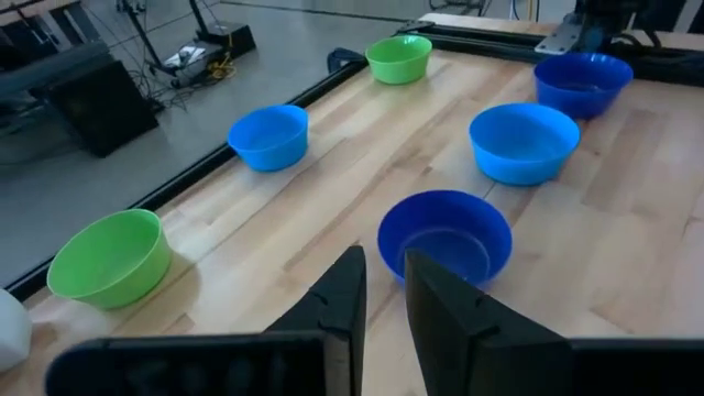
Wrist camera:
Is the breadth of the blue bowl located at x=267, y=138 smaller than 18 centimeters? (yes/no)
Yes.
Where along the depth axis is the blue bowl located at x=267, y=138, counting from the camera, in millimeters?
The camera sees the blue bowl located at x=267, y=138 at a depth of 569 millimeters.
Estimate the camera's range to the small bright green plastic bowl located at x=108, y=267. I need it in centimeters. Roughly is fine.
Seen from the camera, the small bright green plastic bowl located at x=108, y=267 lies at a depth of 42 centimeters.
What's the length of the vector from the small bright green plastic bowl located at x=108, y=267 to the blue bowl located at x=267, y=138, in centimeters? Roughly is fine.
As the crow flies, the small bright green plastic bowl located at x=108, y=267 to the blue bowl located at x=267, y=138 is 28 centimeters.
